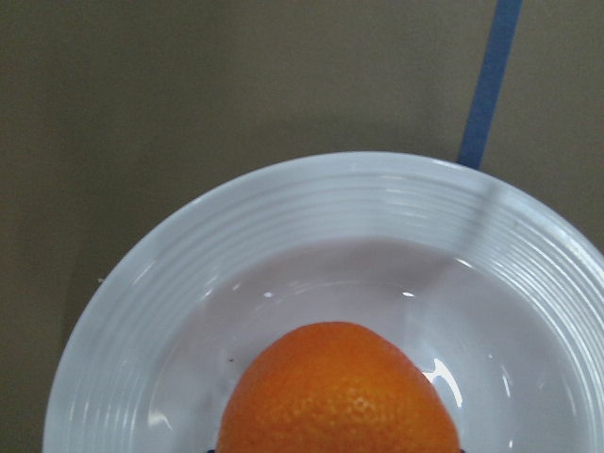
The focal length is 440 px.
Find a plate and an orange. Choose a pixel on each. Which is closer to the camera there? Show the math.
Plate: at (420, 249), depth ≈ 15.4 cm
Orange: at (330, 389), depth ≈ 12.2 cm
Compare the depths: 12.2 < 15.4
Closer: orange
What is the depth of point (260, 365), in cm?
13.9
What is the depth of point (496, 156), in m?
0.18
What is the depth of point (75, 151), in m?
0.18
